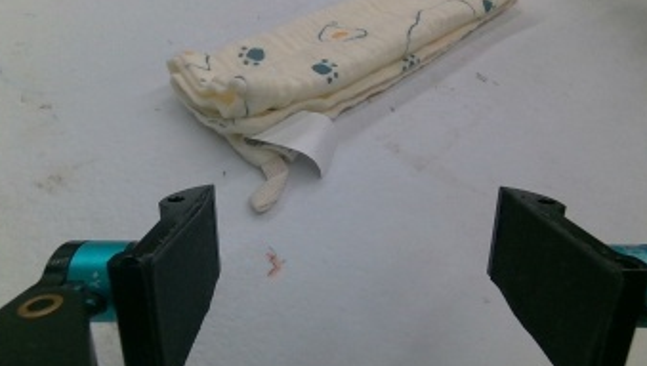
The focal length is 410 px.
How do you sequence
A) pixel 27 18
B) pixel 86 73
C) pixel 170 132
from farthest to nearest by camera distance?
pixel 27 18 > pixel 86 73 > pixel 170 132

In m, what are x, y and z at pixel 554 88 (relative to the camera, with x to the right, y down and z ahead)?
(0.153, -0.063, 0.278)

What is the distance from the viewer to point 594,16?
0.360 meters

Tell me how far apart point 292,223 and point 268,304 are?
3.9 cm

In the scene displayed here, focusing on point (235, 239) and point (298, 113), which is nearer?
point (235, 239)

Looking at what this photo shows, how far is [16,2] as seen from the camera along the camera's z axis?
0.276 m

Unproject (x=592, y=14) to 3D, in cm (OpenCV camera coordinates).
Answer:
(23.1, -14.5, 36.2)

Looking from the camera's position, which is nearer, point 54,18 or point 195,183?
point 195,183

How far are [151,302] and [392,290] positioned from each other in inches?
4.43

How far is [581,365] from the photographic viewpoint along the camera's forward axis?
71 millimetres

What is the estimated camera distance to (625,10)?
373 millimetres

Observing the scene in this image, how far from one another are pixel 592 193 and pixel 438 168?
0.081 m

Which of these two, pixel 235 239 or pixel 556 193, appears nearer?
pixel 235 239

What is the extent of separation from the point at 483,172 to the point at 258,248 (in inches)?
4.84

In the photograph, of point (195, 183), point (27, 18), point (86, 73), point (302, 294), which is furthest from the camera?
point (27, 18)

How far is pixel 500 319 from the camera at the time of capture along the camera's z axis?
0.160 meters

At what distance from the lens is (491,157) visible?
0.224 metres

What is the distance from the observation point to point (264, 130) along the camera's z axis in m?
0.196

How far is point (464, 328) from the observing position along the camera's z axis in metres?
0.156

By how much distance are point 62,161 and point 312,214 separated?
11.9 cm

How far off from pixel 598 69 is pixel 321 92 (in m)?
0.223

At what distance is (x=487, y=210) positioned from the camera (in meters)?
0.198

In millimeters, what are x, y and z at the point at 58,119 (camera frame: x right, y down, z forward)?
(-135, -33, 206)
